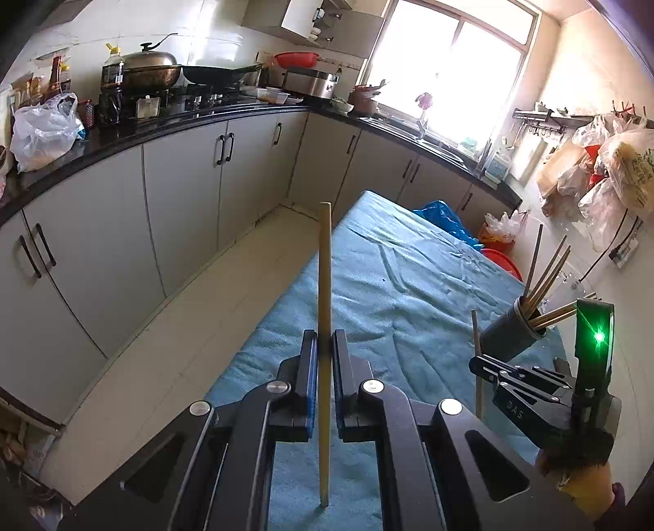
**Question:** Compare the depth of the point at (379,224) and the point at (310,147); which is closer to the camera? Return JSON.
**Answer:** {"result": "point at (379,224)"}

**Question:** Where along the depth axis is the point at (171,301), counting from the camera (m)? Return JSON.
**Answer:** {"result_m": 1.003}

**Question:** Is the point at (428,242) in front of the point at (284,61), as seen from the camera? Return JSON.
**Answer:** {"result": true}

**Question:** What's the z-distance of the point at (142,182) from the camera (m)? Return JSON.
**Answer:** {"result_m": 0.574}

